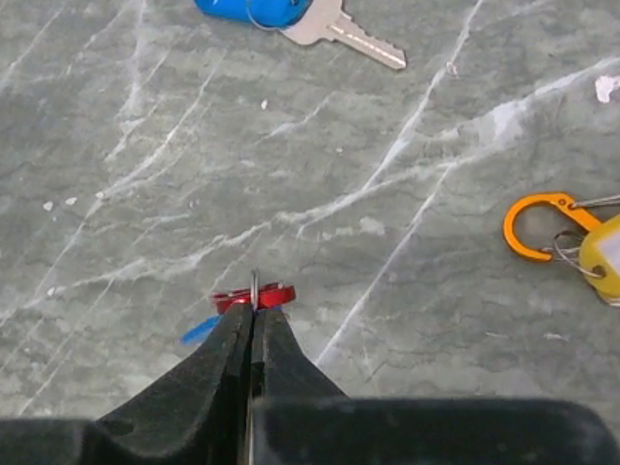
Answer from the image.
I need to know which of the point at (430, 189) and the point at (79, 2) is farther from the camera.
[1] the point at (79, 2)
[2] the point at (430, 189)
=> [1]
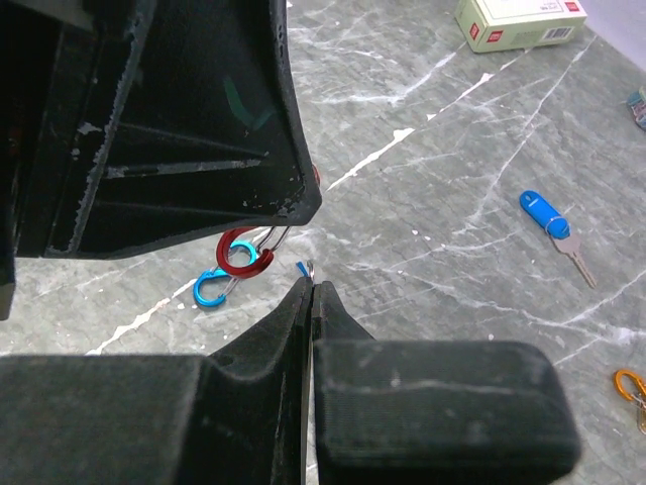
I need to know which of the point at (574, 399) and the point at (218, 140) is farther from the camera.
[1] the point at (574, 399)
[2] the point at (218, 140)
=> [1]
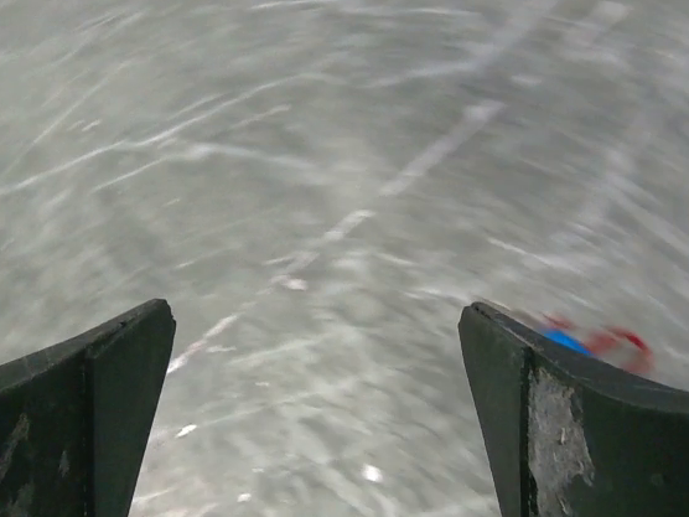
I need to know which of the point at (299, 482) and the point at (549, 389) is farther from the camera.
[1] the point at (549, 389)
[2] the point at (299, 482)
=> [2]
